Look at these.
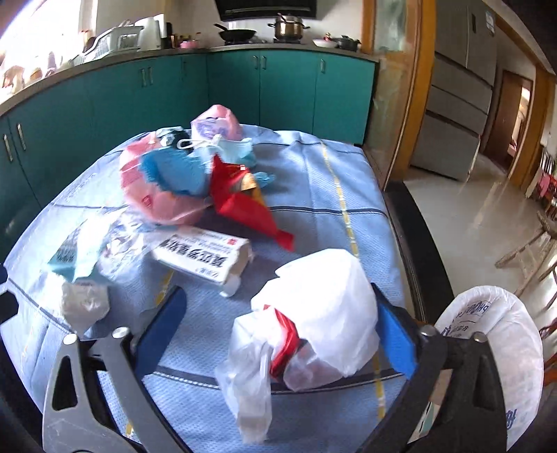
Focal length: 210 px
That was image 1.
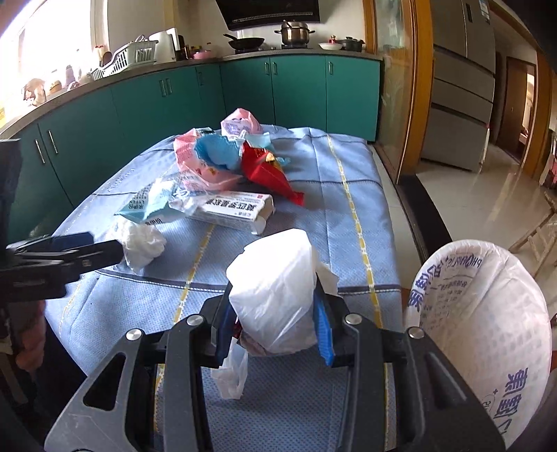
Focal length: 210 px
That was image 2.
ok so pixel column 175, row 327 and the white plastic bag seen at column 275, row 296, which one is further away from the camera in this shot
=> The white plastic bag seen at column 275, row 296.
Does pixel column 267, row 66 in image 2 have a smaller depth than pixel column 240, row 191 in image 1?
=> No.
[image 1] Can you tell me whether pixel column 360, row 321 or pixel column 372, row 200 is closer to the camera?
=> Pixel column 360, row 321.
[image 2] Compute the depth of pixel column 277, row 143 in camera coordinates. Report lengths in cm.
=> ~39.2 cm.
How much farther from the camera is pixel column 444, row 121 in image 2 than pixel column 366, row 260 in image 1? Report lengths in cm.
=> 92.8 cm.
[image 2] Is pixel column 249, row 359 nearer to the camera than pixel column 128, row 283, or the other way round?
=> Pixel column 249, row 359.
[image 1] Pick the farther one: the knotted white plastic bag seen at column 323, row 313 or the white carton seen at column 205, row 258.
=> The white carton.
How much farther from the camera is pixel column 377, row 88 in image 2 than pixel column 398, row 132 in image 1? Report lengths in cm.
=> 36.0 cm.
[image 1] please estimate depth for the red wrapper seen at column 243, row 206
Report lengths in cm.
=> ~14.4 cm.
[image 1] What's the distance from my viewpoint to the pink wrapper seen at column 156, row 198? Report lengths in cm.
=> ~14.5 cm.
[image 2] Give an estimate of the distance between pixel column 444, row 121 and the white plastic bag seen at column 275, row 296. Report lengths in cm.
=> ~182.8 cm.
